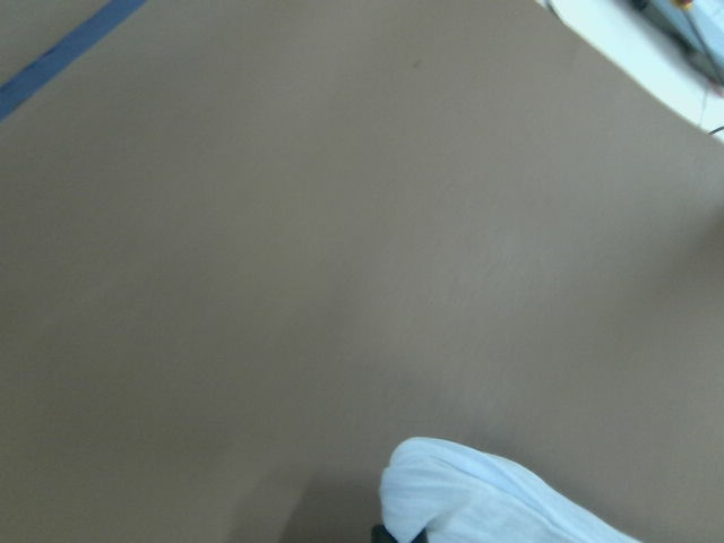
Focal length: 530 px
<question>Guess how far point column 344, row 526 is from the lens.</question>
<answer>19.2 centimeters.</answer>
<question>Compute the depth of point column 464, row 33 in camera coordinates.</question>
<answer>31.0 centimeters.</answer>
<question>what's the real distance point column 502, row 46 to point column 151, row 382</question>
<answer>27.3 centimeters.</answer>
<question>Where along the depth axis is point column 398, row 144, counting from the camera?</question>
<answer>26.3 centimeters.</answer>
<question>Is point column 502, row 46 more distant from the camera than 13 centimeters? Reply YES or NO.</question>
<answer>YES.</answer>
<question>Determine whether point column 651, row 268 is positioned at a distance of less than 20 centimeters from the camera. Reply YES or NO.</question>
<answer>NO.</answer>
